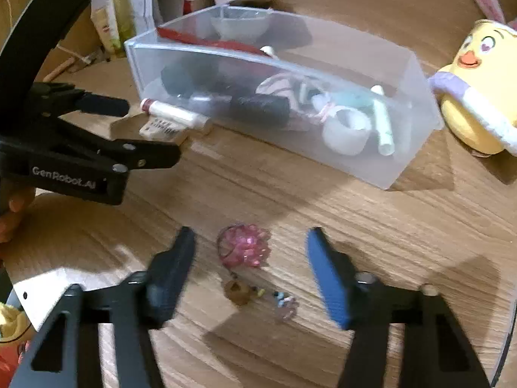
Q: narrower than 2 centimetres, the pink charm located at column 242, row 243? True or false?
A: False.
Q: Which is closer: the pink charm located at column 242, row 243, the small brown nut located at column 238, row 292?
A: The small brown nut.
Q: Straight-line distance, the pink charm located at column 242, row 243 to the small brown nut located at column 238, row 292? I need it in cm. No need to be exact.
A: 3 centimetres.
